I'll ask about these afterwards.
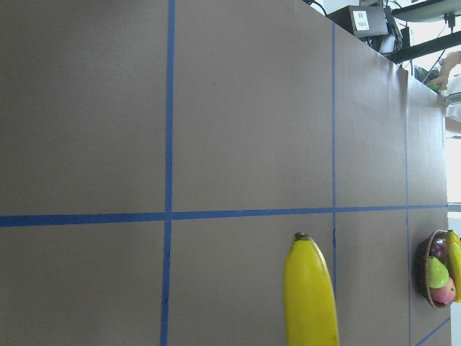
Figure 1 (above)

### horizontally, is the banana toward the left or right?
right

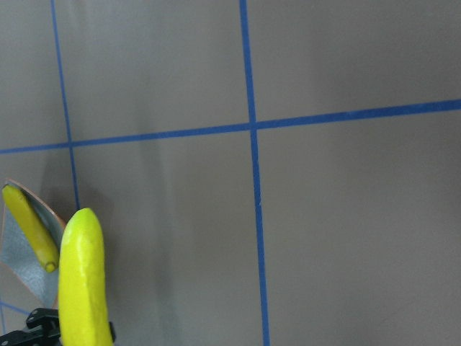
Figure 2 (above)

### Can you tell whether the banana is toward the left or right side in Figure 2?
left

